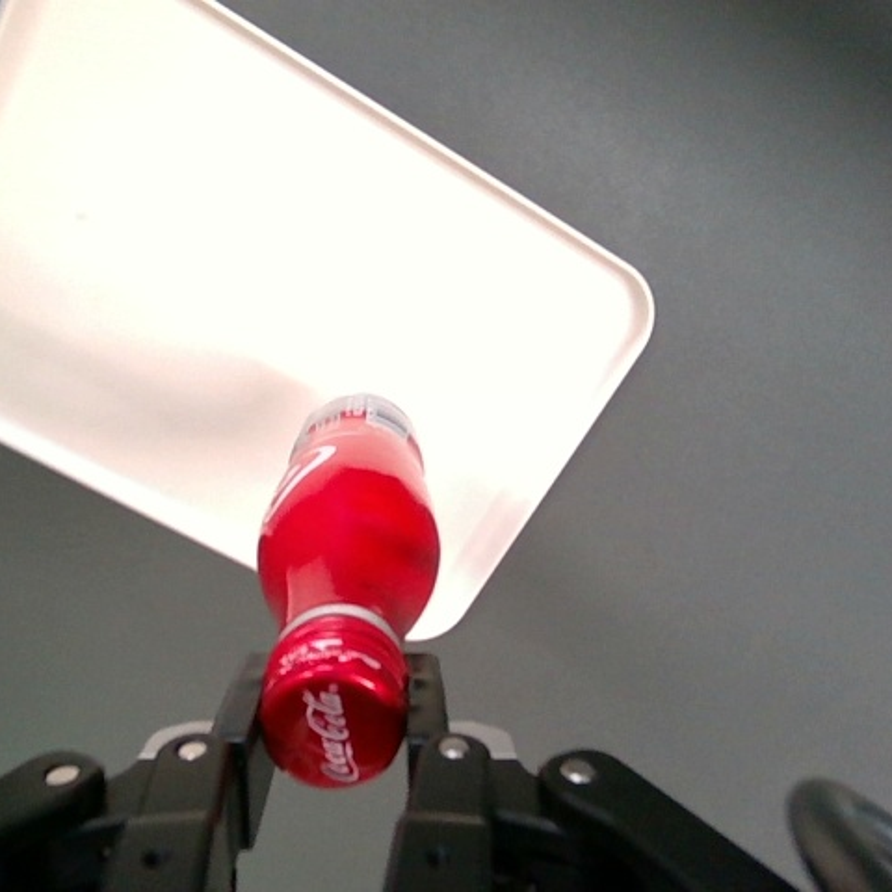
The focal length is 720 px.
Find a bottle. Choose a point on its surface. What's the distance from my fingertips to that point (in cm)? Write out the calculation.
Where the fingertips would meet: pixel (331, 693), depth ≈ 15.5 cm
Bottle: pixel (350, 534), depth ≈ 17.0 cm
Ahead = object depth - fingertip depth = 17.0 - 15.5 = 1.5 cm
Right of the fingertips ≈ 0.4 cm
Down from the fingertips ≈ -3.3 cm
Distance = √(ahead² + right² + down²) = √(1.5² + 0.4² + (-3.3)²) = 3.6 cm
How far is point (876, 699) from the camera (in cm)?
50.6
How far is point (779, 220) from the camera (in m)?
0.406
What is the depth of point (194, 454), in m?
0.428
